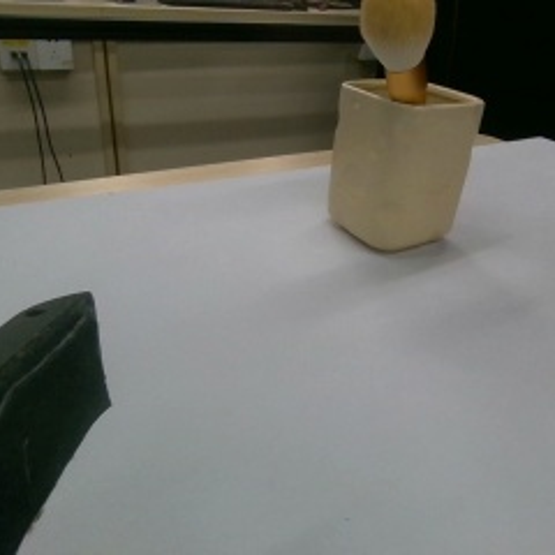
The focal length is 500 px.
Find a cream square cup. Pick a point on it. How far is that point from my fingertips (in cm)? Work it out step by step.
Where the fingertips would meet: pixel (333, 307), depth ≈ 11.2 cm
Cream square cup: pixel (403, 144), depth ≈ 32.6 cm
Ahead = object depth - fingertip depth = 32.6 - 11.2 = 21.4 cm
Right of the fingertips ≈ 6.6 cm
Down from the fingertips ≈ -9.3 cm
Total distance = √(ahead² + right² + down²) = √(21.4² + 6.6² + (-9.3)²) = 24.2 cm
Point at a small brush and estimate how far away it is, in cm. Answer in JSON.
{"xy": [387, 40], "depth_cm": 28.0}
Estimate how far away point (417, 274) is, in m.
0.350
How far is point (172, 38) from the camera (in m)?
1.077
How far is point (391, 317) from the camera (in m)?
0.302
